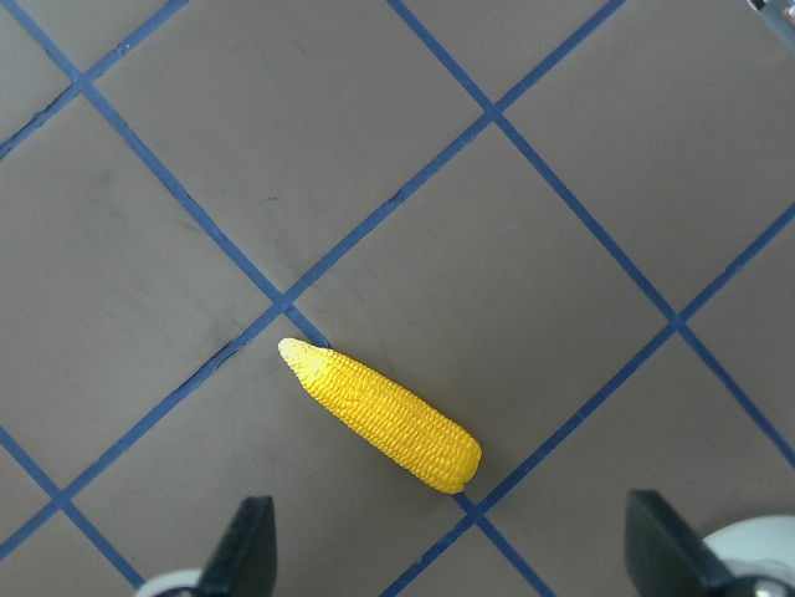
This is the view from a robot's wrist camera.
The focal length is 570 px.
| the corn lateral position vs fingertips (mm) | left 29 |
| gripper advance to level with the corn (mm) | 274 |
